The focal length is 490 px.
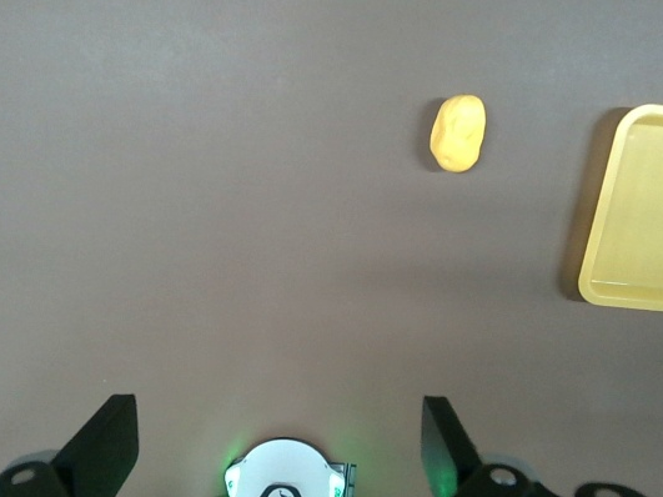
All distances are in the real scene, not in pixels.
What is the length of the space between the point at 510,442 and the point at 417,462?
138 millimetres

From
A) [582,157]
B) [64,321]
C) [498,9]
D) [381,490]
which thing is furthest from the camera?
[381,490]

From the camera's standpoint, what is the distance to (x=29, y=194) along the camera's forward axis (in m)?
0.627

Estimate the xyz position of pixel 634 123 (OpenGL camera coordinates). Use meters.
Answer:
(0.372, 0.154, -0.604)

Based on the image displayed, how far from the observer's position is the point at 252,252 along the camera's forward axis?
648 mm

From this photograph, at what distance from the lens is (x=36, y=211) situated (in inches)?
24.91

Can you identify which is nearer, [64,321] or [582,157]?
[582,157]

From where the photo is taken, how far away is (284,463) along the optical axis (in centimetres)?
70.6

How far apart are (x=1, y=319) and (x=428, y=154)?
2.098ft

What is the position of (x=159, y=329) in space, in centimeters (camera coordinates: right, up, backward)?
(-24.4, -11.4, -67.6)

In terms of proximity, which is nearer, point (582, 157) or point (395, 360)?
point (582, 157)

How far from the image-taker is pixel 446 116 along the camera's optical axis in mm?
565

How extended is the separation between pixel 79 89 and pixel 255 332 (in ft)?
1.287

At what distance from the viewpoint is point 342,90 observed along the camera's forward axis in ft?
1.956

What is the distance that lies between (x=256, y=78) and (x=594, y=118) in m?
0.421

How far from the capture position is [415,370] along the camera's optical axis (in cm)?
69.2

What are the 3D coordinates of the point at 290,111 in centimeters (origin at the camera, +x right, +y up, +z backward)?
(-5.2, 17.1, -60.2)

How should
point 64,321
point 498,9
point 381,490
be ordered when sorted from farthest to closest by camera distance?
point 381,490
point 64,321
point 498,9

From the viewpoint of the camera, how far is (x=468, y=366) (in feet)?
2.263

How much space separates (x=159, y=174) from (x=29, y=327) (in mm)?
304

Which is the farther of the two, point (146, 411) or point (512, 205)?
point (146, 411)

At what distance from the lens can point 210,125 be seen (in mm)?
605

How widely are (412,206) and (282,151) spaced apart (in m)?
0.182
